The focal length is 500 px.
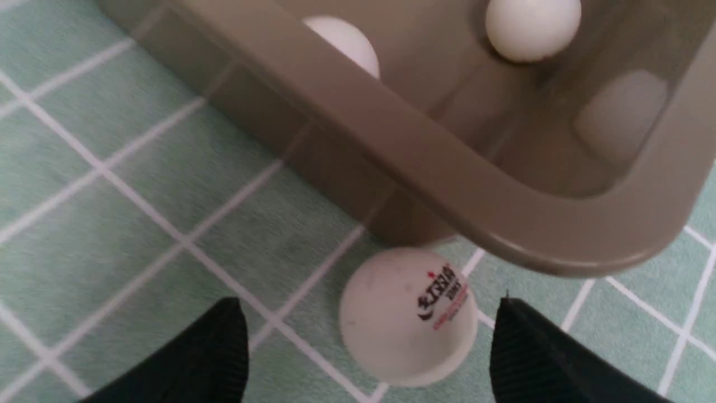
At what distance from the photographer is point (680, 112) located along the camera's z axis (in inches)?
4.75

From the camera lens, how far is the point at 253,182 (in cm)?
19.1

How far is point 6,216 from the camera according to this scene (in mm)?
165

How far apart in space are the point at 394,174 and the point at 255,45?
0.041 meters

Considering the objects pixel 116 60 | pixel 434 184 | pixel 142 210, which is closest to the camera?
pixel 434 184

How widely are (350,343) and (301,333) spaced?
26 millimetres

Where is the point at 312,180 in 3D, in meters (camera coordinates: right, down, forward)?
(-0.018, -0.010, 0.187)

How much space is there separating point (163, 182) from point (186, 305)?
4.8 cm

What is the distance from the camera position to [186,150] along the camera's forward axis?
0.192 m

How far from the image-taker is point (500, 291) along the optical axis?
18.8cm

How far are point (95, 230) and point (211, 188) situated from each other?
0.132ft

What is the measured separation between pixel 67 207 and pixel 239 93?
0.232 feet

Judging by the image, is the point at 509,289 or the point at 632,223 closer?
the point at 632,223

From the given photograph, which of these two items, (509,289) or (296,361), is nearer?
(296,361)

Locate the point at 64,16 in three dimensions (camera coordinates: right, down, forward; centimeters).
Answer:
(-12.5, -8.1, 21.3)

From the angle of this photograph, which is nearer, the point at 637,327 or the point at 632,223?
the point at 632,223

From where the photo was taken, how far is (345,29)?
0.601 ft

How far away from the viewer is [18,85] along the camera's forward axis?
19.2cm

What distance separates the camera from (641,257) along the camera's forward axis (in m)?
0.097

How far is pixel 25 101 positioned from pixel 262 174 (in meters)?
0.091

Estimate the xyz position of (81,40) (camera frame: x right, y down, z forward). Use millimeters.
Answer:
(-115, -69, 209)

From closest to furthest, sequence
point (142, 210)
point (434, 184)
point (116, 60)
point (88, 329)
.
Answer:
1. point (434, 184)
2. point (88, 329)
3. point (142, 210)
4. point (116, 60)

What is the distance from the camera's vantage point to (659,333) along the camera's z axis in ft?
0.636
